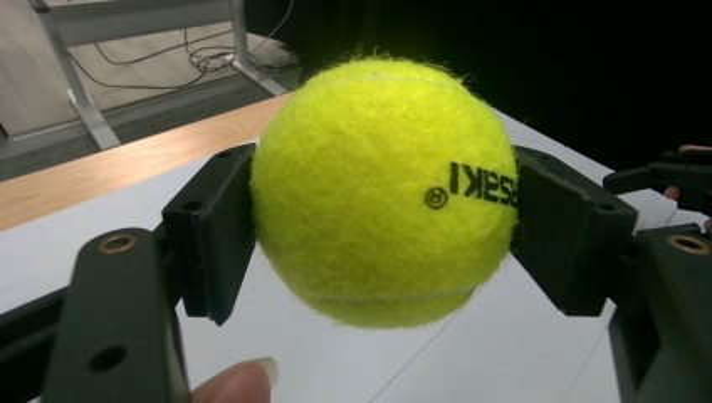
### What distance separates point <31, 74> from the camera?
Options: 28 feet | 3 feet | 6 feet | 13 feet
6 feet

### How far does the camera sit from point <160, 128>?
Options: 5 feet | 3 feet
5 feet

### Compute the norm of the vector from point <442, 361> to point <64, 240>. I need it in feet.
1 foot

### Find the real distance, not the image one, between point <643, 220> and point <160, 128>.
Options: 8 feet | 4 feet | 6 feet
6 feet

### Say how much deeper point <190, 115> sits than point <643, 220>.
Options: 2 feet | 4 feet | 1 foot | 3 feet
4 feet

